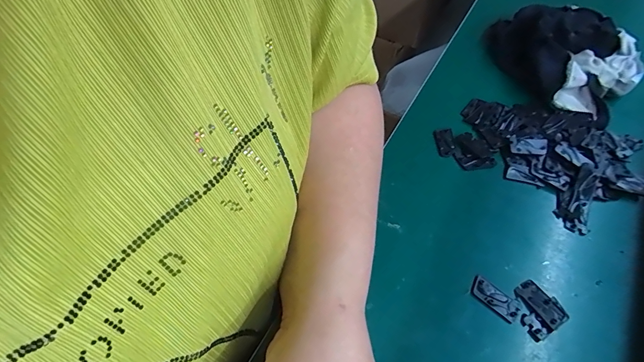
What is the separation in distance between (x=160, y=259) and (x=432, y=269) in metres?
0.199

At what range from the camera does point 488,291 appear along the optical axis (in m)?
0.269

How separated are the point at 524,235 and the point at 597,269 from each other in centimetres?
5.6

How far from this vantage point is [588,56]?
1.266 feet

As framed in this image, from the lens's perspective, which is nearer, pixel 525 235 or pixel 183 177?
pixel 183 177

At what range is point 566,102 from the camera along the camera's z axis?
37.9 cm

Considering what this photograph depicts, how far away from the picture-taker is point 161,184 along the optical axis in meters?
0.150

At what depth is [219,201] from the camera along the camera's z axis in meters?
0.165

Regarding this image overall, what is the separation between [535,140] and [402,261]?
0.181 metres

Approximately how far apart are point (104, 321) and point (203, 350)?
5.7 centimetres

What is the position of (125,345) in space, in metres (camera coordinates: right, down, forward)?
(-0.080, 0.067, 0.150)

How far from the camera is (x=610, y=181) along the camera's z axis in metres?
0.324

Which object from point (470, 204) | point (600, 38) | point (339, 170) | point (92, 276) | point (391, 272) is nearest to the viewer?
point (92, 276)

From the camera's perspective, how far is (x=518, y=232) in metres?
0.299

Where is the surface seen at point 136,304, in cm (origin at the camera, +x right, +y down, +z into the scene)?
(-7.8, 5.2, 15.3)

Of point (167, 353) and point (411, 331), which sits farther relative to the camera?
point (411, 331)

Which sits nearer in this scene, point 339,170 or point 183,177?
point 183,177

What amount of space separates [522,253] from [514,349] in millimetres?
74

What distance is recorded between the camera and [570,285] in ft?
0.910

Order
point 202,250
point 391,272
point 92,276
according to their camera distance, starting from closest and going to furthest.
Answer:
point 92,276, point 202,250, point 391,272

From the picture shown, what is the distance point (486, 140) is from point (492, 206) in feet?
0.246

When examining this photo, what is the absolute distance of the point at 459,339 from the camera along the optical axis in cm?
25.0

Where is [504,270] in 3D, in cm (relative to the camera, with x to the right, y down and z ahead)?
(14.0, 6.8, 28.2)
